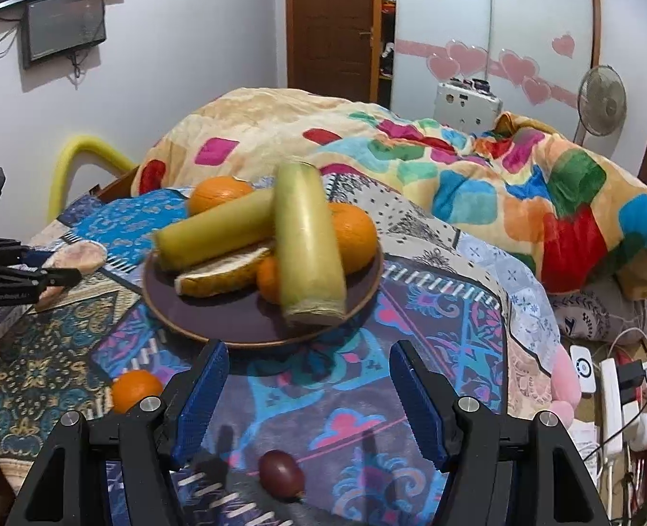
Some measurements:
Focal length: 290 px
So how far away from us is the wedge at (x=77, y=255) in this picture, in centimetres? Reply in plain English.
The depth of the wedge at (x=77, y=255) is 23.6 centimetres.
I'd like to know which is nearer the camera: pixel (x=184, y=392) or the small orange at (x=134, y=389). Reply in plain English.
The nearer to the camera, of pixel (x=184, y=392) and the small orange at (x=134, y=389), is pixel (x=184, y=392).
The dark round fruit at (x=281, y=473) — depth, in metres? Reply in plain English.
The distance between the lens and the dark round fruit at (x=281, y=473) is 0.110 metres.
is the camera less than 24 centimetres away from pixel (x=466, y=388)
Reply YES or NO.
YES
